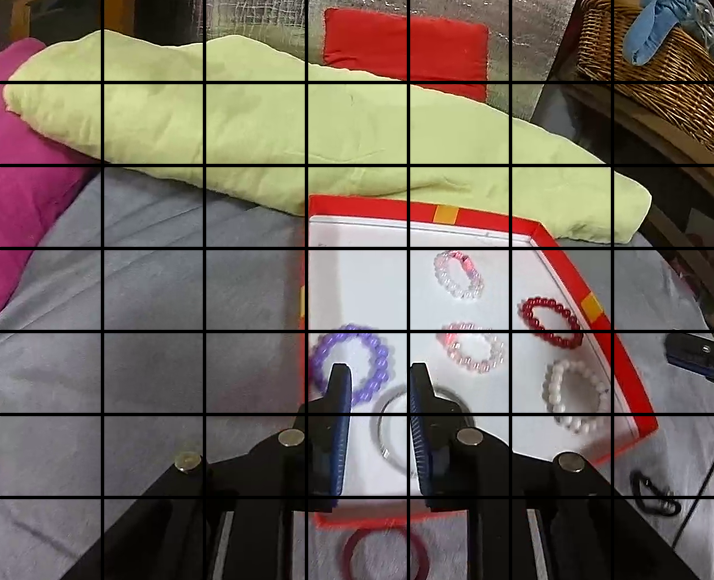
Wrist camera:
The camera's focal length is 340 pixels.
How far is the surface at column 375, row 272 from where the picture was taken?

The z-distance from the camera to the surface at column 375, row 272 is 28.2 cm.

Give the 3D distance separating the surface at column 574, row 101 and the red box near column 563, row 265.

Measured in 3D, the distance from the surface at column 574, row 101 to the red box near column 563, row 265 is 87.4 cm.

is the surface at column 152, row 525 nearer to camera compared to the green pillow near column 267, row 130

yes

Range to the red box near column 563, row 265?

The red box near column 563, row 265 is at a depth of 31.0 cm.

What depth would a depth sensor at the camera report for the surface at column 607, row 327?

The camera is separated from the surface at column 607, row 327 by 24.7 cm.

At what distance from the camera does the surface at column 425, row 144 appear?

From the lens, the surface at column 425, row 144 is about 33.2 cm away.

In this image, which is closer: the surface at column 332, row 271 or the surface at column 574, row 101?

Between the surface at column 574, row 101 and the surface at column 332, row 271, the nearer to the camera turns out to be the surface at column 332, row 271.

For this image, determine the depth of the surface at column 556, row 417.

The distance from the camera to the surface at column 556, row 417 is 20.5 cm.

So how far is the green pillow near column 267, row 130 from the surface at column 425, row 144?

The distance separating the green pillow near column 267, row 130 and the surface at column 425, row 144 is roughly 16.6 cm.

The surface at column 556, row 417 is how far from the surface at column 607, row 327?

The direct distance between the surface at column 607, row 327 and the surface at column 556, row 417 works out to 11.1 cm.

